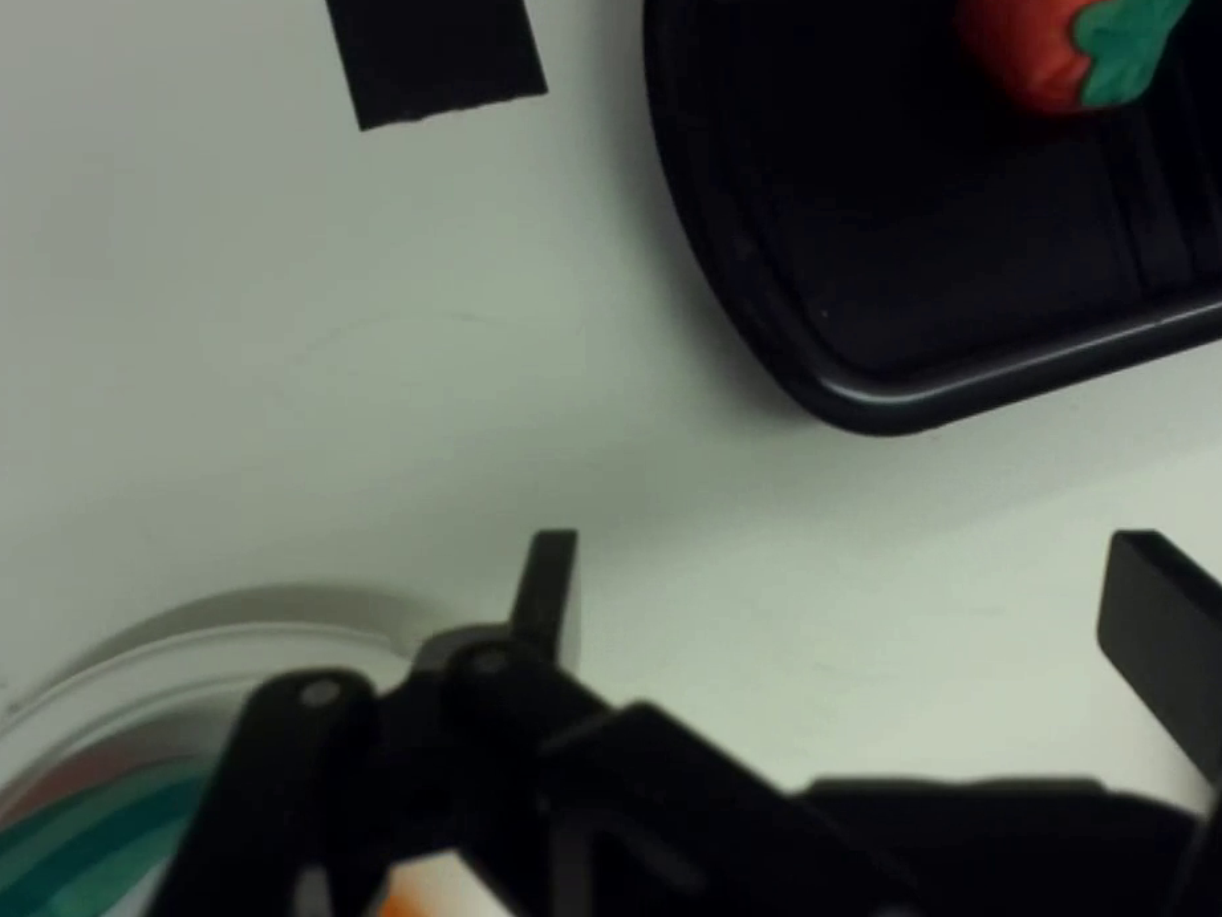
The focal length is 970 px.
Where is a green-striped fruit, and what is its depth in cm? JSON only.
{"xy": [81, 842], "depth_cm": 20.7}
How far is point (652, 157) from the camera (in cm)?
26.3
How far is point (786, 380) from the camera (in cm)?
23.7
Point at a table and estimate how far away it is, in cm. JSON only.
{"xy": [193, 293], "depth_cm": 24.3}
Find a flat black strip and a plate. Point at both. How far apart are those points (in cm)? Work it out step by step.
Flat black strip: at (439, 43), depth ≈ 25.6 cm
Plate: at (126, 678), depth ≈ 22.8 cm
Gap in the image plane ≈ 17.4 cm
Depth gap = 25.6 - 22.8 = 2.8 cm
Total distance = √(gap in the image plane² + depth gap²) = √(17.4² + 2.8²) = 17.6 cm
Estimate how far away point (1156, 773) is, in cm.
27.5
